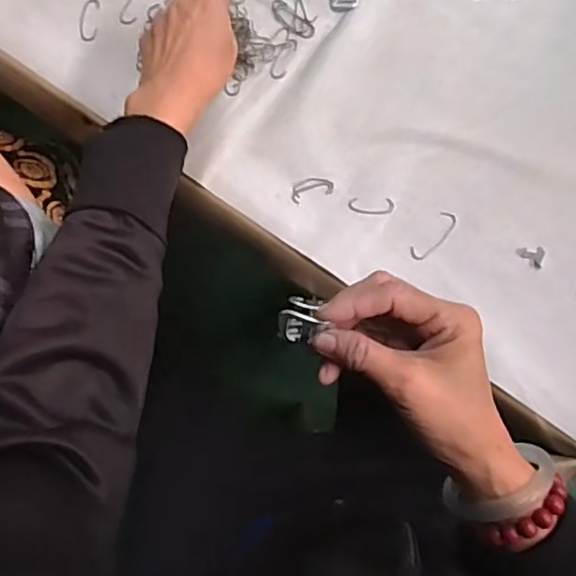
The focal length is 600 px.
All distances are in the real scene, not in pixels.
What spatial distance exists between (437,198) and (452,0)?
0.192 meters

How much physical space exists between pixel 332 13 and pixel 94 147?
0.862ft

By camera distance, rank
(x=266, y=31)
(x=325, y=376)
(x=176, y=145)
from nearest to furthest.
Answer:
(x=325, y=376)
(x=176, y=145)
(x=266, y=31)

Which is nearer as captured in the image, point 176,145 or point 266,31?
point 176,145

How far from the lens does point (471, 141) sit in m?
0.501

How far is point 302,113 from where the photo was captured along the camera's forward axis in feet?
1.658

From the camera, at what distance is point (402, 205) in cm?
49.3

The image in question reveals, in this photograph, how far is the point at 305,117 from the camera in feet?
1.654

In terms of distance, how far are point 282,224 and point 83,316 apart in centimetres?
20.9

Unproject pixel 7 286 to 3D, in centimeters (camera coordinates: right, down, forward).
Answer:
(-14.9, -0.5, 33.0)

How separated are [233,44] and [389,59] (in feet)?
0.523

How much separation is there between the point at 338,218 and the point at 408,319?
0.191 meters

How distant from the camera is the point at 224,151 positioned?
0.496 meters

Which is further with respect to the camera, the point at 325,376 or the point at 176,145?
the point at 176,145

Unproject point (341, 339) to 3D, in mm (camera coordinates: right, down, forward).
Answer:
(30, 24, 328)

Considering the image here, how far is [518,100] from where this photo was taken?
19.83 inches

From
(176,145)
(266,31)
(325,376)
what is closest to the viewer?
(325,376)

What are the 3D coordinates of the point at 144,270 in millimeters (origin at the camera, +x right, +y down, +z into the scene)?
(-84, -14, 359)

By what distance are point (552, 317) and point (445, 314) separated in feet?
0.717

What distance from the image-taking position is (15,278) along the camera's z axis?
13.47 inches

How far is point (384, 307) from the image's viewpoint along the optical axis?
320 millimetres

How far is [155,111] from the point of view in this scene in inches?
14.96
